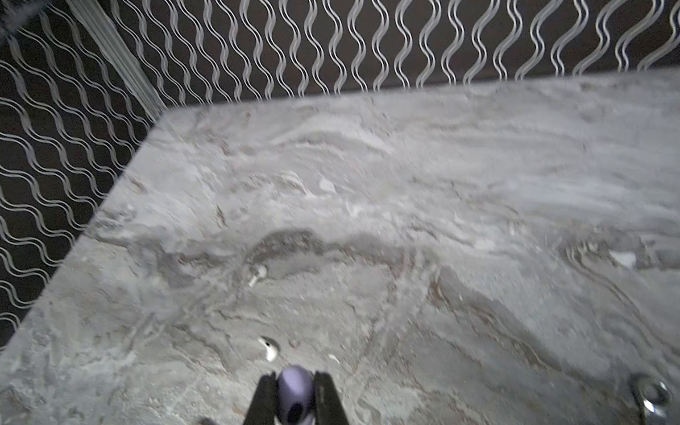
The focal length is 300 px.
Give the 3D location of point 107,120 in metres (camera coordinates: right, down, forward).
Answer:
(-0.541, -0.200, 0.623)

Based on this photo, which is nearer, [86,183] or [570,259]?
[570,259]

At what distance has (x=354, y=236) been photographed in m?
0.43

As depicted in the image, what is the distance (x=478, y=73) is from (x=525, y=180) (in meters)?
0.25

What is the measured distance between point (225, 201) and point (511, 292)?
1.403 ft

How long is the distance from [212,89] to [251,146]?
9.38 inches

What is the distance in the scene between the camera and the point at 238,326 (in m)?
0.37

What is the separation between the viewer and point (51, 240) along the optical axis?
1.662 feet

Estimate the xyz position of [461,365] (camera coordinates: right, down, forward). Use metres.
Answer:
(0.121, 0.150, 0.328)

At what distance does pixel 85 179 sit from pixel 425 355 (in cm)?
71.7

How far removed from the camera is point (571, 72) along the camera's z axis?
585 mm

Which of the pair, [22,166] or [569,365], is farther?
[22,166]

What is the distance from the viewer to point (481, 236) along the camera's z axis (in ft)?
1.34

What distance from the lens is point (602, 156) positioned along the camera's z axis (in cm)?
45.5

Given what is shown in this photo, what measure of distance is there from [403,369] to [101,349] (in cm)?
40.9

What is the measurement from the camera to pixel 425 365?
1.086 ft

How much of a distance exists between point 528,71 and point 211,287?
63.9cm

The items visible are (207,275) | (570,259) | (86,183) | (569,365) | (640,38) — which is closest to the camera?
(569,365)

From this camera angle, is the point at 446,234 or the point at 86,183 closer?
the point at 446,234

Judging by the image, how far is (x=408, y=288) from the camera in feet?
1.25

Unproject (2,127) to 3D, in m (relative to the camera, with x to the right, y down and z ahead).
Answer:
(-0.576, -0.137, 0.429)

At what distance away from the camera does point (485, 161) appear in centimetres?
47.7

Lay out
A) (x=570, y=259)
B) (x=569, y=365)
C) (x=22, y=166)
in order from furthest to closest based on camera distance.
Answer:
1. (x=22, y=166)
2. (x=570, y=259)
3. (x=569, y=365)
